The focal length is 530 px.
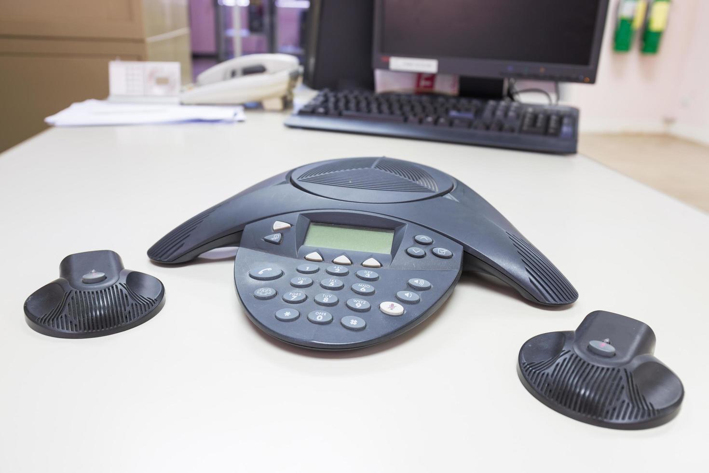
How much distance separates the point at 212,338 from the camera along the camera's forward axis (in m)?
0.31

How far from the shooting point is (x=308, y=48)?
1264 mm

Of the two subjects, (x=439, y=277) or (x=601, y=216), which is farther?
(x=601, y=216)

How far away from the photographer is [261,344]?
307 mm

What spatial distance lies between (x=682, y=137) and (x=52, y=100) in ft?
14.1

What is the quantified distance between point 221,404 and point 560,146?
683 millimetres

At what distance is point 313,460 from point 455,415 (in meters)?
0.07

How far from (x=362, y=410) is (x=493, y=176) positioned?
469mm

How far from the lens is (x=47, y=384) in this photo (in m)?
0.27

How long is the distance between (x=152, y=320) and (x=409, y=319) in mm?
158

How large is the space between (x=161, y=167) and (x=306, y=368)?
1.48ft

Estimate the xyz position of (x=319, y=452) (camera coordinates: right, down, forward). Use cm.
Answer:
(-2, 9, 23)

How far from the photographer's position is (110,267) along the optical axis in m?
0.34

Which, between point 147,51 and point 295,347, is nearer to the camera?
point 295,347

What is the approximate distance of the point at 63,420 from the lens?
243 mm

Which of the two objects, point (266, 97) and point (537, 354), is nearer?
point (537, 354)

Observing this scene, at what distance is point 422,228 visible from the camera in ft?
1.24

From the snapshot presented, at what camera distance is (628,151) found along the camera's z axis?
3709 millimetres

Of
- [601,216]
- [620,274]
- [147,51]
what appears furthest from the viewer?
[147,51]

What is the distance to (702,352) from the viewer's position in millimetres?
317

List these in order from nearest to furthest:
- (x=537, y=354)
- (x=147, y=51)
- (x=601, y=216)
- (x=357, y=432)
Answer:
(x=357, y=432)
(x=537, y=354)
(x=601, y=216)
(x=147, y=51)

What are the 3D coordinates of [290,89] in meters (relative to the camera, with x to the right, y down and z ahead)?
(-0.13, -0.29, 1.06)

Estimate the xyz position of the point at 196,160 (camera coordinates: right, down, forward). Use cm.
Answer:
(-20, -10, 69)
